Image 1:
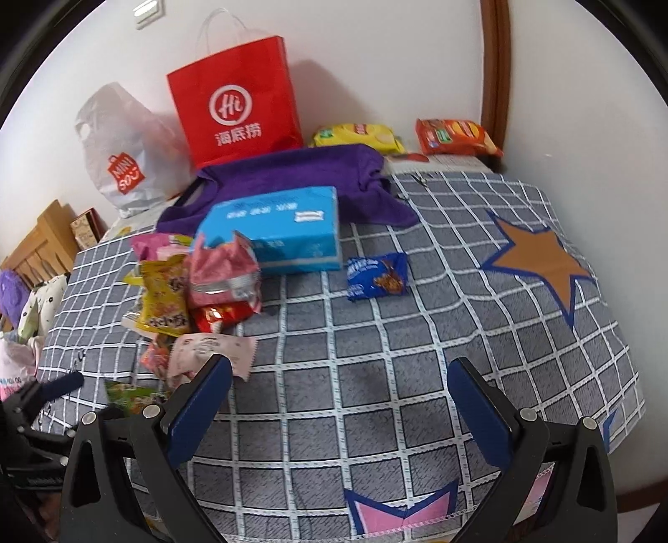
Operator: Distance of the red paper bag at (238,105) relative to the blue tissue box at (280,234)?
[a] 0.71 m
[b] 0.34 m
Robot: [b] 0.34 m
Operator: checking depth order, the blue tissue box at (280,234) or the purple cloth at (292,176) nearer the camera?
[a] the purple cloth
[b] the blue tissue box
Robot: [b] the blue tissue box
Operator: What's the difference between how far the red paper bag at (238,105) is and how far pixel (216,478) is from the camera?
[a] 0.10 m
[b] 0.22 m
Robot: [b] 0.22 m
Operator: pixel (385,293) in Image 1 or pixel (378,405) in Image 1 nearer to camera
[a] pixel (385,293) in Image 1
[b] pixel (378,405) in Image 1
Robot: [b] pixel (378,405) in Image 1
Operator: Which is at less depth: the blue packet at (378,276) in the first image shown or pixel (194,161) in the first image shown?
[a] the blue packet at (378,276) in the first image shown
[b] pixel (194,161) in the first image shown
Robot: [a] the blue packet at (378,276) in the first image shown
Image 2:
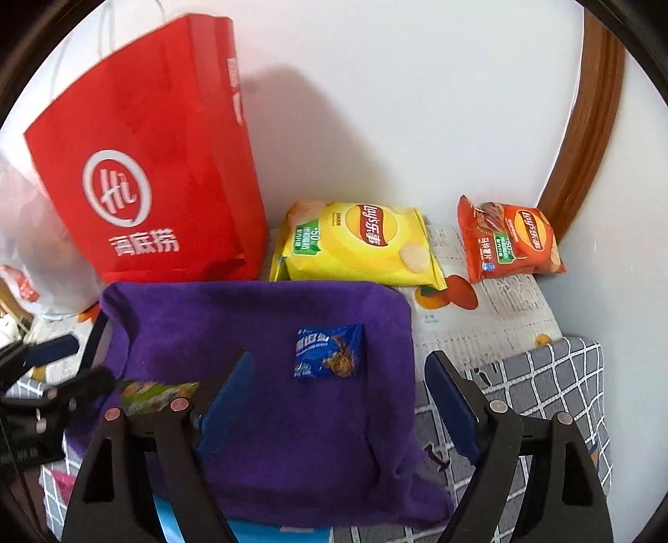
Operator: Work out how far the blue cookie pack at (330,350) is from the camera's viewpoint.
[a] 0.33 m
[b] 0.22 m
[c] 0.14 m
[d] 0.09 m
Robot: [b] 0.22 m
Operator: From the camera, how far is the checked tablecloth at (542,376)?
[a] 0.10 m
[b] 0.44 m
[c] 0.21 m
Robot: [c] 0.21 m
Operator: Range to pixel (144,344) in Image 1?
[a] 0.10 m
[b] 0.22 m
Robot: [b] 0.22 m
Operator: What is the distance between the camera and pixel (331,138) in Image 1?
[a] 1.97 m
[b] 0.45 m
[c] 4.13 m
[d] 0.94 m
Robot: [b] 0.45 m
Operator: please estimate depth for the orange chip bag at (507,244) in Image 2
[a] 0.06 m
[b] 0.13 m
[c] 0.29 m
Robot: [c] 0.29 m
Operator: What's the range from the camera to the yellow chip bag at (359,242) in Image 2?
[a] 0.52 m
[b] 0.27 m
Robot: [b] 0.27 m
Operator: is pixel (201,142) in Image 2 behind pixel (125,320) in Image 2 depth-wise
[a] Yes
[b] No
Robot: [b] No
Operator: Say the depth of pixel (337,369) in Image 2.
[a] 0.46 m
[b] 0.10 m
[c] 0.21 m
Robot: [c] 0.21 m
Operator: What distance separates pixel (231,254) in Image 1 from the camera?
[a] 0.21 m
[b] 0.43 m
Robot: [a] 0.21 m
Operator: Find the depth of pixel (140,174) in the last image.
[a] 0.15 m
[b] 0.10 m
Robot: [a] 0.15 m
